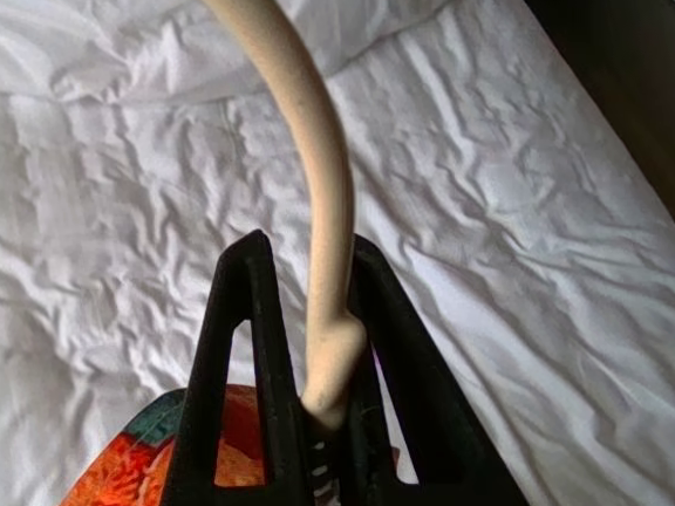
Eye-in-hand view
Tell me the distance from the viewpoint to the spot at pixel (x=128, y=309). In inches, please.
28.7in
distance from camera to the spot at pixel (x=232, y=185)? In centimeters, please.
83.5cm
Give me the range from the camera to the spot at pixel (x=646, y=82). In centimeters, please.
178.7cm
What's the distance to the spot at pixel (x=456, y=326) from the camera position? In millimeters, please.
774mm
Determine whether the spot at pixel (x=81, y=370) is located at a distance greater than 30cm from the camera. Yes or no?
Yes
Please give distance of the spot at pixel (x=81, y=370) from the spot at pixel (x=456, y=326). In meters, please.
0.368m
